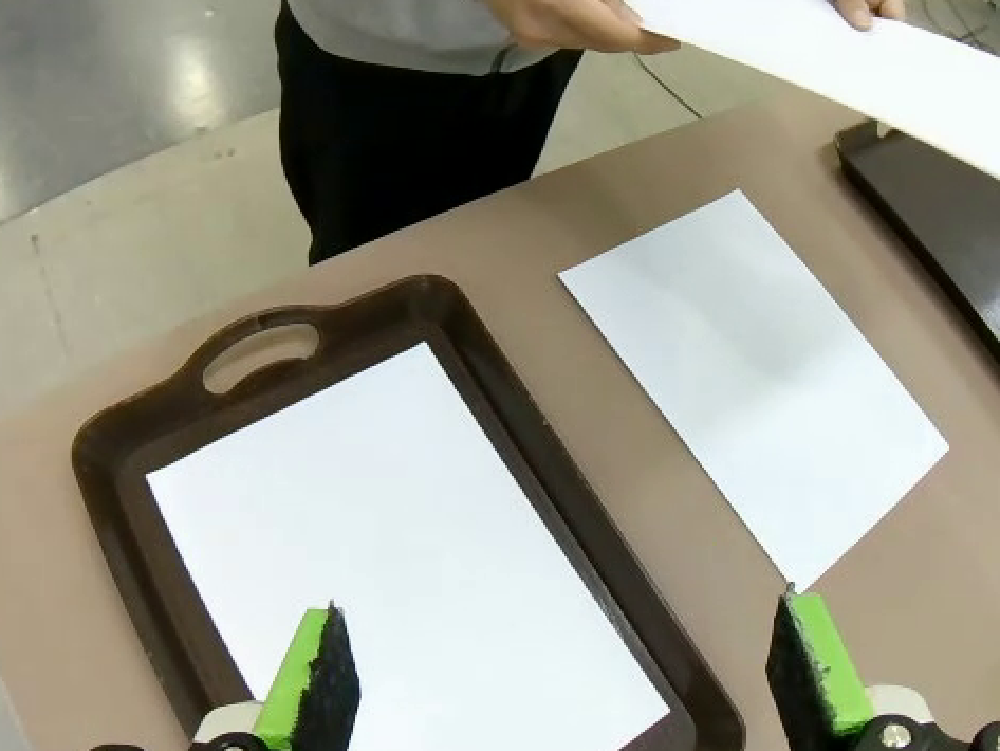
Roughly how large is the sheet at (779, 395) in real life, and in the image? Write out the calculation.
True size ≈ 29.4 cm
Opposite edges: (656, 230), (874, 521)
Apparent size = √((874 − 656)² + (521 − 230)²) = 364 px
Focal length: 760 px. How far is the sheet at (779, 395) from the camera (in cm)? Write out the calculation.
Distance from the camera = focal length × true size / apparent size = 760 × 29.4 / 364 = 61.4 cm
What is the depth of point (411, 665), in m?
0.428
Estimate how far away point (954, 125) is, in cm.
35.6
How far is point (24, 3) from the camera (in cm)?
177.8
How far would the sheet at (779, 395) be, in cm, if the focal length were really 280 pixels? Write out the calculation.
Distance from the camera = focal length × true size / apparent size = 280 × 29.4 / 364 = 22.6 cm
